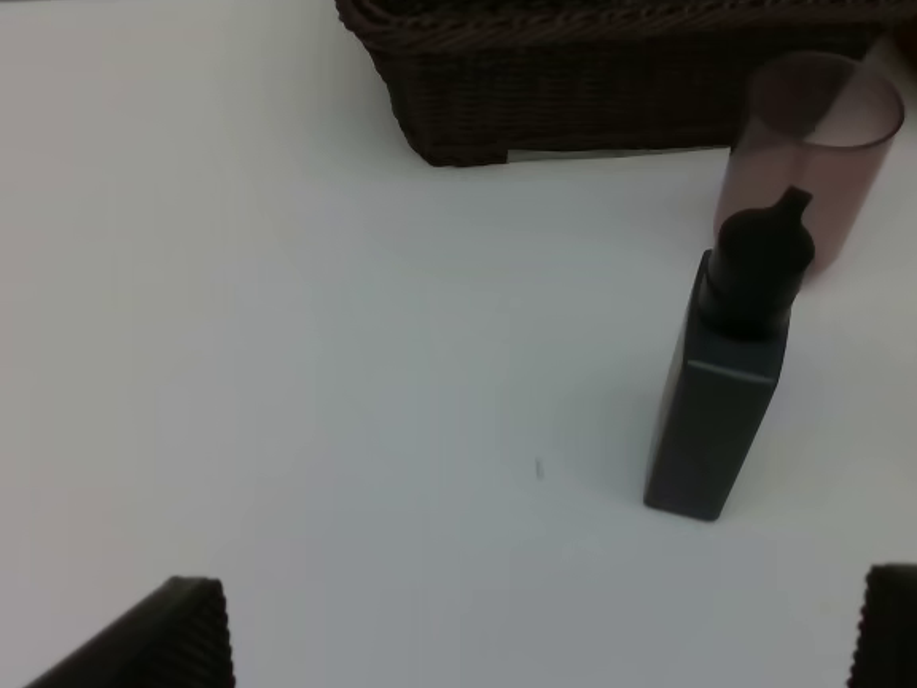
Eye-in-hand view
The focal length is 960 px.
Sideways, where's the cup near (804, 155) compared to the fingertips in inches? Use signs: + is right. 4.9
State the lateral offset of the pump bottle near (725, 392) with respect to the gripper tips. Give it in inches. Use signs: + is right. 2.7
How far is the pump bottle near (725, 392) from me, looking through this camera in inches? 13.1
